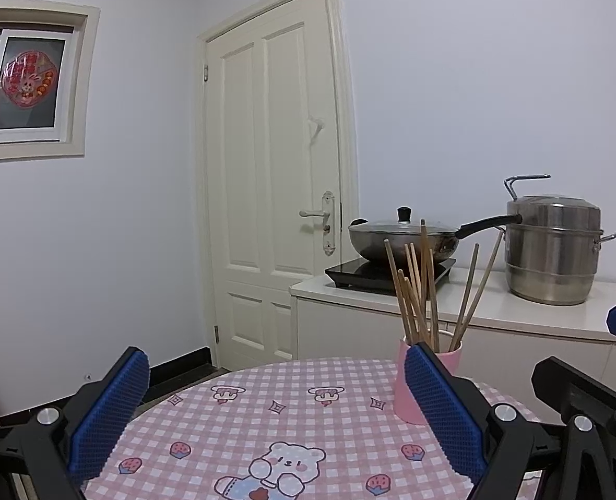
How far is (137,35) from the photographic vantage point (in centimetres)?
130.5

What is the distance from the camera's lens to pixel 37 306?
1.045 meters

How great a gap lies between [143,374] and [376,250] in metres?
0.738

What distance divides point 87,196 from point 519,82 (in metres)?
1.809

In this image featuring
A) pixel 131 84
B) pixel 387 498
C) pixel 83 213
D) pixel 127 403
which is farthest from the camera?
pixel 131 84

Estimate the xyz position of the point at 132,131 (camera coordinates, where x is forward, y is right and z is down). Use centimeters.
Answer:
(138.7, -87.8, -61.4)

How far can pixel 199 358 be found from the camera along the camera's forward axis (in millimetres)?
1800

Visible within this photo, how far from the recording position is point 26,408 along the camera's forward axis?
3.080 feet

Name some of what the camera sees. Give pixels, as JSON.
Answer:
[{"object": "chopsticks", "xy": [422, 289]}, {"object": "cup", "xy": [407, 394]}]

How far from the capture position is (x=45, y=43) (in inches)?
37.60

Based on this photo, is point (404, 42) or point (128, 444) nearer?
point (128, 444)

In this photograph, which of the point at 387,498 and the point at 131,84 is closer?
the point at 387,498

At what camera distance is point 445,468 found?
26.9cm

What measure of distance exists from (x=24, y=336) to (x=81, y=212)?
2.122 ft

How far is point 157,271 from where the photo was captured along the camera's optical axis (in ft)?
5.153

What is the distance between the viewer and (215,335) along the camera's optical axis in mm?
1809

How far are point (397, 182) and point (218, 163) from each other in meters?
0.958

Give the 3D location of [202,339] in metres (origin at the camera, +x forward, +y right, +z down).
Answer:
(1.831, -0.630, 0.543)
